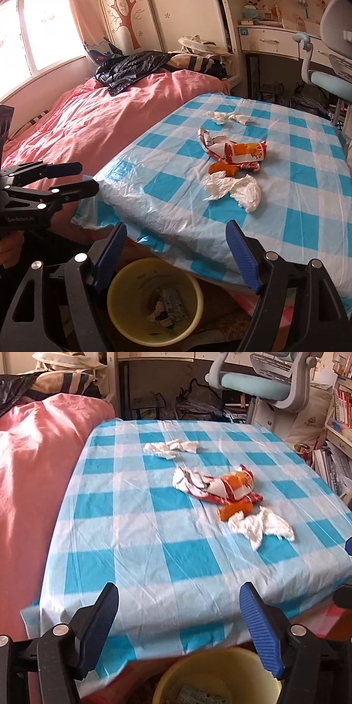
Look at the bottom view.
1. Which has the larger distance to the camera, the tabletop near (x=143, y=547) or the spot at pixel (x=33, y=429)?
spot at pixel (x=33, y=429)
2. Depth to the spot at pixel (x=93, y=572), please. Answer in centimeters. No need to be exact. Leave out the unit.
22
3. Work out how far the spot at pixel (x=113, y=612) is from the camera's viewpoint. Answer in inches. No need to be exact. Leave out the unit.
4
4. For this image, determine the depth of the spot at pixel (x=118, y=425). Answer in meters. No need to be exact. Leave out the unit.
0.51
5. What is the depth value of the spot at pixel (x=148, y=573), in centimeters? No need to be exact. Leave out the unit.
22
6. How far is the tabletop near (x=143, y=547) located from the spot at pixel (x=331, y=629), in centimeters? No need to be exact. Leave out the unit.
45
